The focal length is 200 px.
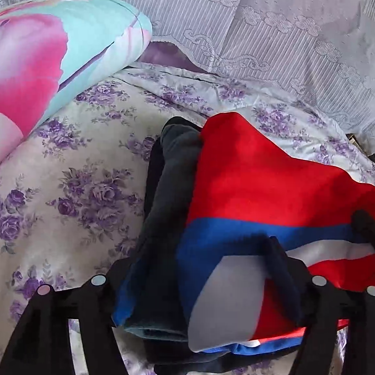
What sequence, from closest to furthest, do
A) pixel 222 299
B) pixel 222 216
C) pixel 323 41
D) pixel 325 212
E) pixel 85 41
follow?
pixel 222 299 → pixel 222 216 → pixel 325 212 → pixel 85 41 → pixel 323 41

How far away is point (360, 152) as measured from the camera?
32.6 cm

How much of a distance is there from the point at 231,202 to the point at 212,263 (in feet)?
0.107

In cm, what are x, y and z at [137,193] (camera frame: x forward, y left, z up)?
(17.7, 4.5, -0.6)

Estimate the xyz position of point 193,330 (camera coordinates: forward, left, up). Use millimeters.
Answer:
(67, -1, -58)

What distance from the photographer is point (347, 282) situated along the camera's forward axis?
0.091m

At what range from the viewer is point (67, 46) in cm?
12.9

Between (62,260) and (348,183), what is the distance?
0.229m

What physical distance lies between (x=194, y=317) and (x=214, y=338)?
0.013 meters

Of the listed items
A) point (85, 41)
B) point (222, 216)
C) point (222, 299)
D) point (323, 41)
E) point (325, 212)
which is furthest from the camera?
point (323, 41)

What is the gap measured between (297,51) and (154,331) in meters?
0.430

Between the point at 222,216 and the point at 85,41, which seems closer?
the point at 222,216

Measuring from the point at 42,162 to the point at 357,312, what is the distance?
0.235 meters

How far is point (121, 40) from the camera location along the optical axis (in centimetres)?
21.1

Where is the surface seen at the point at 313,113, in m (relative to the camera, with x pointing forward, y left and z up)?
(0.309, -0.235, 0.144)

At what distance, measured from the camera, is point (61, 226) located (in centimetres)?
12.7

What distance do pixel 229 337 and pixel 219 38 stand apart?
0.415 metres

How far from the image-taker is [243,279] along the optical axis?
0.267 ft

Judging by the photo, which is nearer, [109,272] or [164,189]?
[109,272]

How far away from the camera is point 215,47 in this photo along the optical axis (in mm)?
310

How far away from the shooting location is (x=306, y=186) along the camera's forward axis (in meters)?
0.121

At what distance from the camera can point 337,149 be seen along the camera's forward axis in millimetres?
304

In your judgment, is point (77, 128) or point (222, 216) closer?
point (222, 216)
